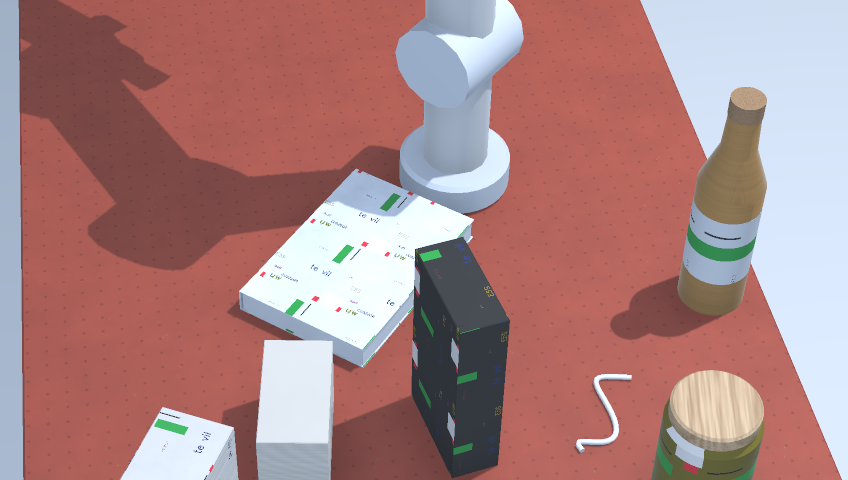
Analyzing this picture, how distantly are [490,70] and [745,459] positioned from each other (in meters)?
0.435

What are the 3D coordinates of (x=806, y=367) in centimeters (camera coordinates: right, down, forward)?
(54.2, 18.1, 248.0)

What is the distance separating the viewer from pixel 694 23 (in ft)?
9.970

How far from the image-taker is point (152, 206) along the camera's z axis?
166.9 cm

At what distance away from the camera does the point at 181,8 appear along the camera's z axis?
6.194 feet

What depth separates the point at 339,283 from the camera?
156.9 cm

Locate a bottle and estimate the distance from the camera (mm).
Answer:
(726,212), 1494 mm

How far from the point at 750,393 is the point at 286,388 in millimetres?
369

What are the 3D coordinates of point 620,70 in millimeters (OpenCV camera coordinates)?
(205, -177, 1829)

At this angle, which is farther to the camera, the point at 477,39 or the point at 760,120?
the point at 477,39

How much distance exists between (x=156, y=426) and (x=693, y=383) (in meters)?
0.424

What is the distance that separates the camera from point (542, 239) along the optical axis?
1.649 meters

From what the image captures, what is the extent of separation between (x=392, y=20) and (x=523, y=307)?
0.437 m

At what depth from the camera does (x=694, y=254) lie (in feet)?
5.076

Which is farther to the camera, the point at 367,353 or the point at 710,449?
the point at 367,353

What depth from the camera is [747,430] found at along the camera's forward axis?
1.330 m

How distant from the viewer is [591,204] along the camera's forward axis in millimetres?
1684

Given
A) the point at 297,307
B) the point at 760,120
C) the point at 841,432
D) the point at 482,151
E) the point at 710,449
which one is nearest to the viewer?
the point at 710,449
